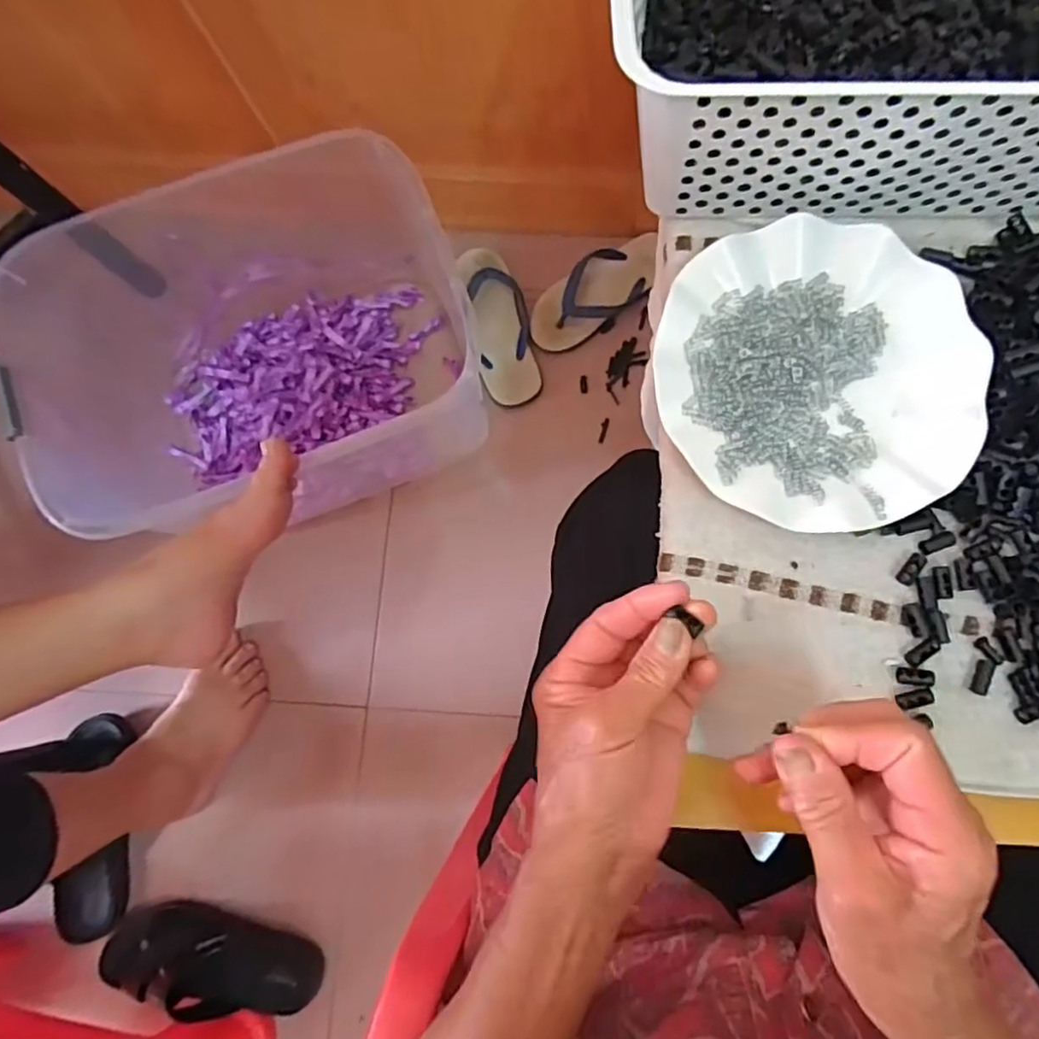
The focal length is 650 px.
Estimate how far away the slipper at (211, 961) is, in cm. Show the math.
Edge pixels: (110, 934), (310, 1002)
True size across the view: about 24.8 cm
Size in pixels = sqrt((310 - 110)^2 + (1002 - 934)^2) = 211 px
Distance = focal length * true size / size in pixels = 650 * 24.8 / 211 = 76.4 cm
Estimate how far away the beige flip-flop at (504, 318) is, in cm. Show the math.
Edge pixels: (483, 247), (518, 406)
True size across the view: about 22.9 cm
Size in pixels = sqrt((518 - 483)^2 + (406 - 247)^2) = 163 px
Distance = focal length * true size / size in pixels = 650 * 22.9 / 163 = 91.3 cm
